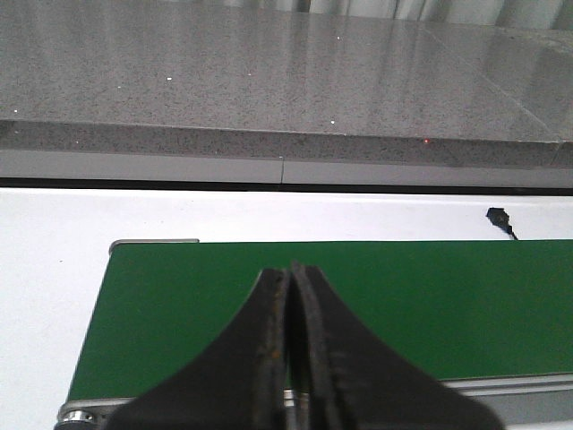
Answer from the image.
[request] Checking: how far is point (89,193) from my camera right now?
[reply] Close to 578 millimeters.
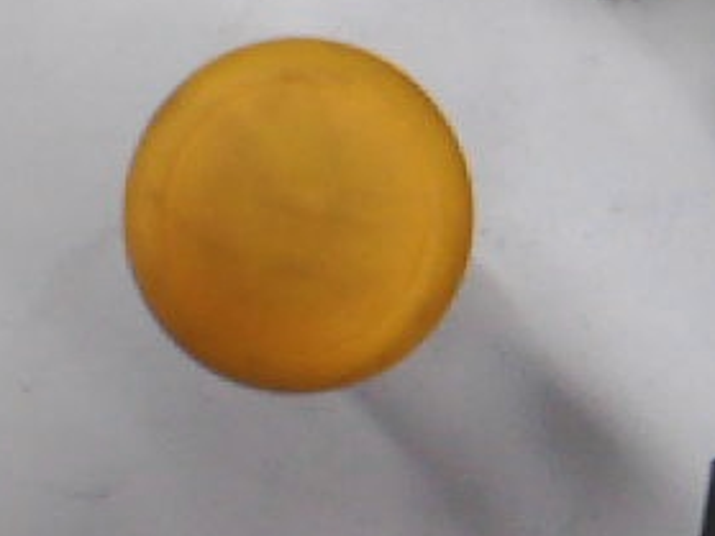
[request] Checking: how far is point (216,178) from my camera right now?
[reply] Close to 133 millimeters.
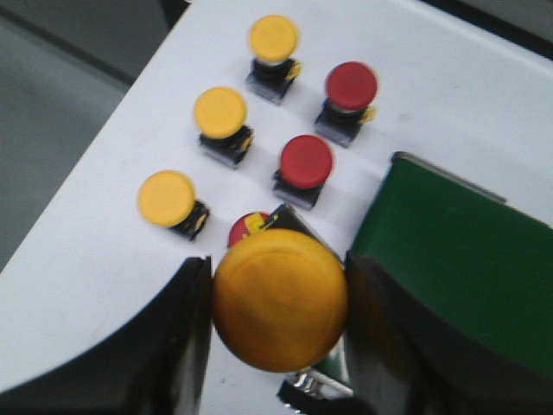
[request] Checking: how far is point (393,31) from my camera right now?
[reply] Close to 408 millimeters.
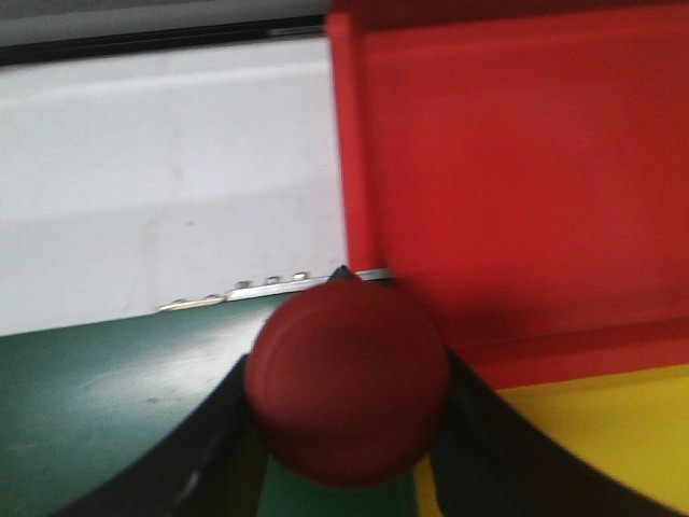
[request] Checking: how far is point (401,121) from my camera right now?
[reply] Close to 343 millimeters.
